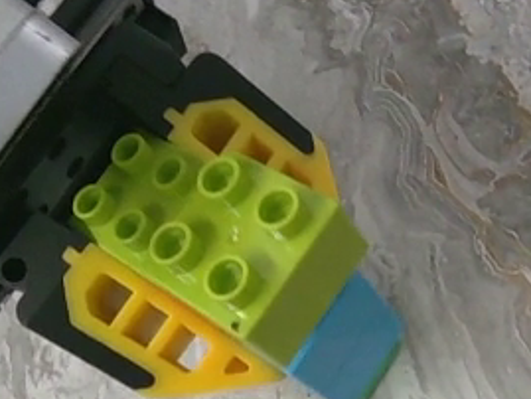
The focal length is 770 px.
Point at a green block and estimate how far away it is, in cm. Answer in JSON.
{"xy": [229, 234], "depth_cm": 16.1}
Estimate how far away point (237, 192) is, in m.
0.160
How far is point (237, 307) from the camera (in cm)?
14.7
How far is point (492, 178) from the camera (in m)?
0.282
